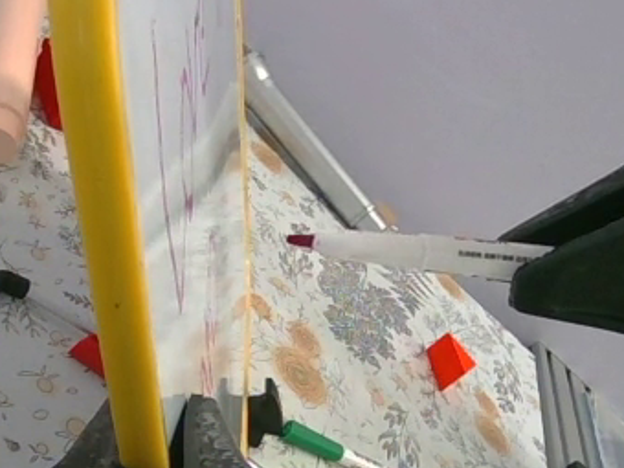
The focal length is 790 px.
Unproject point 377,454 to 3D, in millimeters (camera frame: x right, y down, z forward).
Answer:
(40, 140, 504)

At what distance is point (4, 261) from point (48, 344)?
0.169 ft

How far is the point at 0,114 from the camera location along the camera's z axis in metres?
0.42

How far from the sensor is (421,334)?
0.69m

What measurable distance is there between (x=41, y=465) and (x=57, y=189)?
0.648 feet

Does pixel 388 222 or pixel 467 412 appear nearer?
pixel 467 412

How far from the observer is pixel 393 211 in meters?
0.88

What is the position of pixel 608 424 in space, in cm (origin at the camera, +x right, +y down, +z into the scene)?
(30.6, 20.3, 87.8)

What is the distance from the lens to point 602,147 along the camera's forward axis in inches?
32.86

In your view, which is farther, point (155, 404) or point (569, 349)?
point (569, 349)

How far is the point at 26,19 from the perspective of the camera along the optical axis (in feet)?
1.67

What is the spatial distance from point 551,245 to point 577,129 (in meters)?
0.64

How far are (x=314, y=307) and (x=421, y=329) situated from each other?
0.15m

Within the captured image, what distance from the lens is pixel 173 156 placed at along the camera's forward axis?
13.1 cm

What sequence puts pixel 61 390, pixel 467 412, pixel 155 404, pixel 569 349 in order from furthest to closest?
pixel 569 349 > pixel 467 412 > pixel 61 390 > pixel 155 404

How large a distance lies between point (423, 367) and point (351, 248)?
1.460ft

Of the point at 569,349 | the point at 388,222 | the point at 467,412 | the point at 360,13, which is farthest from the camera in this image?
the point at 569,349

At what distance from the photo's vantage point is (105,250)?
0.08 metres

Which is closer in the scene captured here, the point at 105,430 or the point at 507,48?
the point at 105,430

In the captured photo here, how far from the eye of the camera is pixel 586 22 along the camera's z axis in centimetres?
79.9

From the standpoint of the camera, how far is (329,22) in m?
0.83

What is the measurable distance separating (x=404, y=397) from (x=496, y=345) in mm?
249

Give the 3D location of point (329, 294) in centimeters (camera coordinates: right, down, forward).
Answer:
(1.1, 4.7, 62.0)
